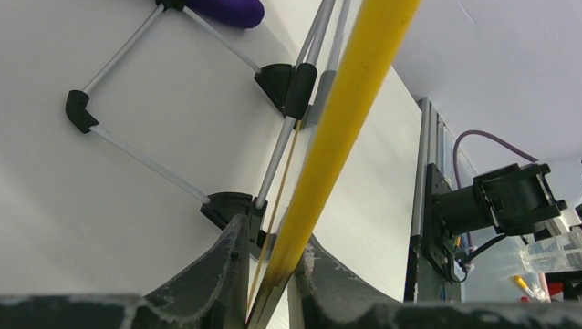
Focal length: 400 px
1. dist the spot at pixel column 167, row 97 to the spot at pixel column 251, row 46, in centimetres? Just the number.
13.5
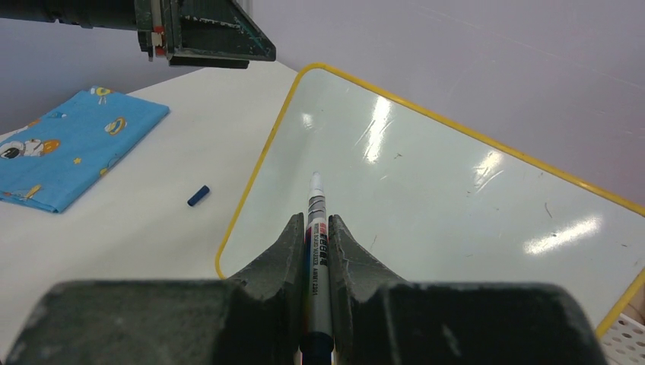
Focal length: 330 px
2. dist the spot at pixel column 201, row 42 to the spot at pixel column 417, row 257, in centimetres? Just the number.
25.7
